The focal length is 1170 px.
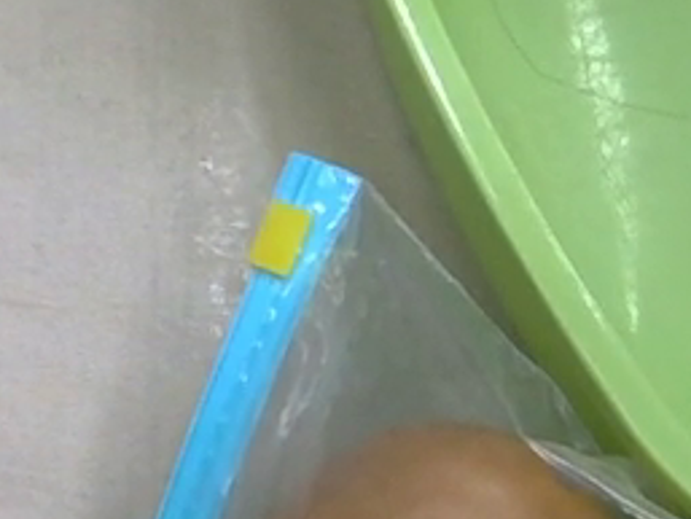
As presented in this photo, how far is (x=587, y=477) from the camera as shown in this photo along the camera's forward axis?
0.747 ft

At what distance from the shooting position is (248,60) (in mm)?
319

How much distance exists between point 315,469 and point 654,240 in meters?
0.102

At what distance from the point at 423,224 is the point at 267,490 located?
79mm

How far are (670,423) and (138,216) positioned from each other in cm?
14.2

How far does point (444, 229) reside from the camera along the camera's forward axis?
0.310 metres

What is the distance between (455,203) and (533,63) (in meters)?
0.082

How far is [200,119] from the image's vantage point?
1.021 ft

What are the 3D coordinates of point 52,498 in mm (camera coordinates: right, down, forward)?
(-70, 58, 273)

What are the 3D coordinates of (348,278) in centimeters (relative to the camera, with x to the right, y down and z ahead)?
(0.0, 0.5, 30.2)

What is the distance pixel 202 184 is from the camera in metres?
0.306

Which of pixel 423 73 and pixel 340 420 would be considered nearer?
pixel 423 73

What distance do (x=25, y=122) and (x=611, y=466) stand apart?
17.0 cm

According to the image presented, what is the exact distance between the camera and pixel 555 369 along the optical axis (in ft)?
0.766

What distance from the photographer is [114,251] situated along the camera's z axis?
0.296 metres

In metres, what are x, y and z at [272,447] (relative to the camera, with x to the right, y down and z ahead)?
(-0.018, 0.046, 0.285)

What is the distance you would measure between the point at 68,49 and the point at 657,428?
0.593 feet

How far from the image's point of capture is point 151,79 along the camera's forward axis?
0.313 m

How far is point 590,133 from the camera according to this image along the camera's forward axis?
32.1 centimetres

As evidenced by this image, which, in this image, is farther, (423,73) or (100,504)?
(100,504)
